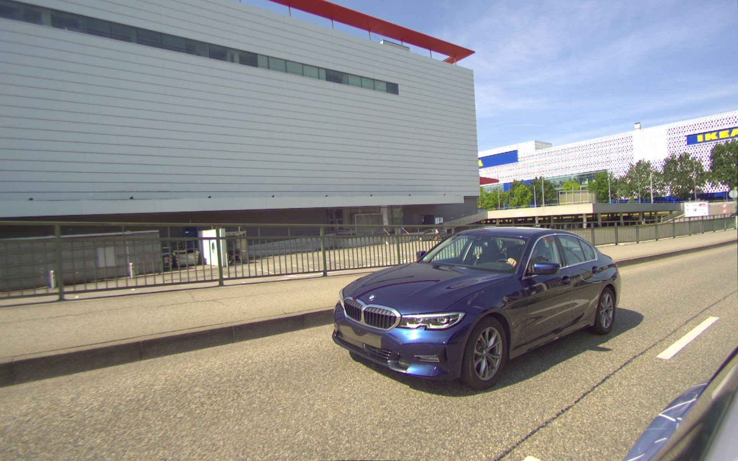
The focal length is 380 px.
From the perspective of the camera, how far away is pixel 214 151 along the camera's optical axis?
40496 millimetres

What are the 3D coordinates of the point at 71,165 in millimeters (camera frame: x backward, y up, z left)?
(-33441, 5113, 25626)

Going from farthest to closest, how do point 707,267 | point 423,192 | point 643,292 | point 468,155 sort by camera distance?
point 468,155
point 423,192
point 707,267
point 643,292

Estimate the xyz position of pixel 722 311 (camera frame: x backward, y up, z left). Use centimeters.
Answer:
(-649, -140, -610)

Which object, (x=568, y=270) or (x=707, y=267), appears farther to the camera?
(x=707, y=267)

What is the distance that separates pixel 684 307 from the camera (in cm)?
684

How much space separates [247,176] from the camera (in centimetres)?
4253

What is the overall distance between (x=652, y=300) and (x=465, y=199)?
2329 inches

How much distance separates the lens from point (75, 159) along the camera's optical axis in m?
33.6

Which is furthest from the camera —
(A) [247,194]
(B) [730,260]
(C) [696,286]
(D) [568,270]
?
(A) [247,194]

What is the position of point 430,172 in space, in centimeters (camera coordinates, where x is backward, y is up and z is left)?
(-5926, 797, -1026)

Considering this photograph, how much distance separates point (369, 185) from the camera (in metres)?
52.4

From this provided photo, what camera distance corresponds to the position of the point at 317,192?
47.6 m

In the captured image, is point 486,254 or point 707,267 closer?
point 486,254

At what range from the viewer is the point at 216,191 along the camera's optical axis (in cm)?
4054

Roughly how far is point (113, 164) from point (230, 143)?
11.1 meters

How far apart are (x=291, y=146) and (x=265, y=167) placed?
168 inches

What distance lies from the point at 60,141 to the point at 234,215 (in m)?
16.2

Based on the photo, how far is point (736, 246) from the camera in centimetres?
1860

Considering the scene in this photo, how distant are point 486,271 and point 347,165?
154 feet

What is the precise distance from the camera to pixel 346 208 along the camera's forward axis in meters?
50.2

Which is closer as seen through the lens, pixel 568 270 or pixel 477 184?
pixel 568 270

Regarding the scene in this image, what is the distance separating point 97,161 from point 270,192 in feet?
53.9
